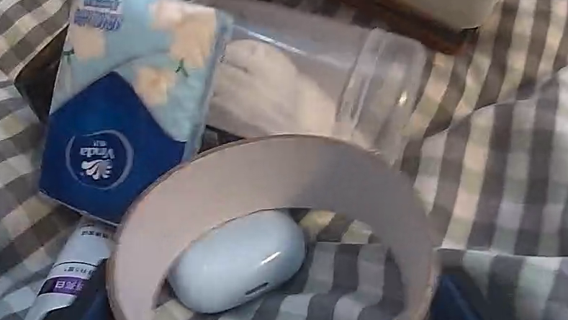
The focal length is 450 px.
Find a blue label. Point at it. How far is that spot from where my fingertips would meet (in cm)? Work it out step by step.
Where the fingertips would meet: pixel (286, 269), depth ≈ 12.9 cm
Blue label: pixel (101, 159), depth ≈ 12.7 cm
Ahead = object depth − fingertip depth = 12.7 − 12.9 = -0.2 cm
Right of the fingertips ≈ -5.6 cm
Down from the fingertips ≈ -3.3 cm
Distance = √(ahead² + right² + down²) = √((-0.2)² + (-5.6)² + (-3.3)²) = 6.5 cm
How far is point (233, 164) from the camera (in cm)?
12.9
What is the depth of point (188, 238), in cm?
13.2
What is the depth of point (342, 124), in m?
0.15
